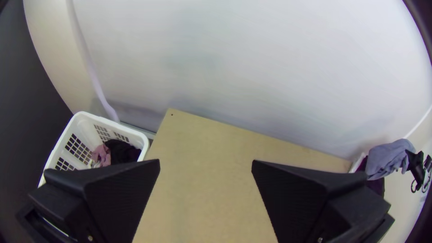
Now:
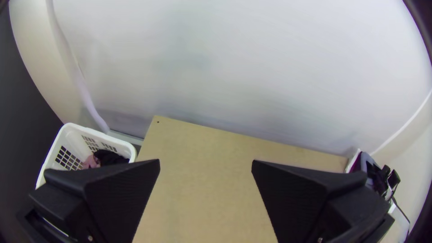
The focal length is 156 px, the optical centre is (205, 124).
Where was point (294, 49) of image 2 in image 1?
[305, 52]
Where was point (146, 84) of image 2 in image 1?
[162, 78]
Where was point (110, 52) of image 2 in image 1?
[128, 45]
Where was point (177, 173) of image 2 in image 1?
[188, 165]
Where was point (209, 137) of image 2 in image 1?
[221, 132]
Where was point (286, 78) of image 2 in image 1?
[296, 79]
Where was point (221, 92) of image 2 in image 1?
[234, 89]
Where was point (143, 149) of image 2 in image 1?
[156, 140]
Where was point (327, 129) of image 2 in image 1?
[333, 131]
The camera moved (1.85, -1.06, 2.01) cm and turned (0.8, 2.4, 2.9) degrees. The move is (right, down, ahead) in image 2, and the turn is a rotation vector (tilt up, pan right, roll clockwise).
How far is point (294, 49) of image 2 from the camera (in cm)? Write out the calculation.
Same point in image 1: (305, 52)
Lens distortion: too large to triangulate
Estimated depth ≈ 33.1 cm
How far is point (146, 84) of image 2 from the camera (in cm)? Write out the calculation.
Same point in image 1: (162, 78)
Lens distortion: small
Corrected for the turn = (162, 78) rotated by (-0.8, -2.4, -2.9) degrees = (153, 82)
Shift in x = 153 - 146 = 7 px, too small to triangulate
Estimated depth ≈ 51.4 cm
